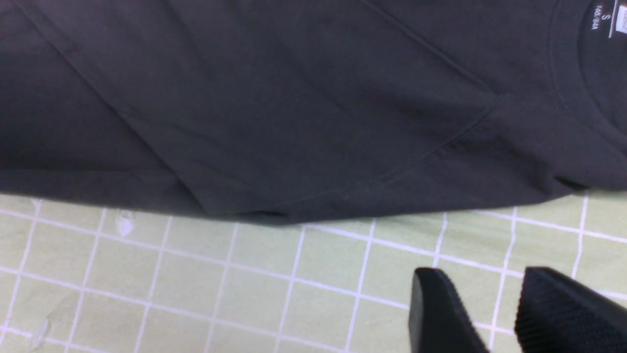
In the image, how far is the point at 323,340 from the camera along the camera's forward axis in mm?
312

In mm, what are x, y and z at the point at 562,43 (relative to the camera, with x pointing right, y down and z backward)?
(179, -105, -333)

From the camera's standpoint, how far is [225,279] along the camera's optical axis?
0.318 metres

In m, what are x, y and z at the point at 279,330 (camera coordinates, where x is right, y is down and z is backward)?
(-0.030, 0.103, -0.313)

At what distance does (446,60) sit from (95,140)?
0.876ft

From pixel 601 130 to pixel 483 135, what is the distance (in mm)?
84

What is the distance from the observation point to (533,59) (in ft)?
1.092

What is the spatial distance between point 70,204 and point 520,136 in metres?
0.331

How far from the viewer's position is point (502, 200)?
0.319m

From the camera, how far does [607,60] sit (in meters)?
0.330

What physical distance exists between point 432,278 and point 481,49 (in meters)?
0.280

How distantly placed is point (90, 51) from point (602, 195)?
390mm

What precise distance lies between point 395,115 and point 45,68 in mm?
264

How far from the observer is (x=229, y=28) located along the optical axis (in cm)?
33.8

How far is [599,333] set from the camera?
0.083 meters

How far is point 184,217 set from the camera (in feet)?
1.059

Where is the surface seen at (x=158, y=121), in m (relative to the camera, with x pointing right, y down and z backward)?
(-0.121, -0.047, -0.329)

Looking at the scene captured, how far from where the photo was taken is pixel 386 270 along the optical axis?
315mm
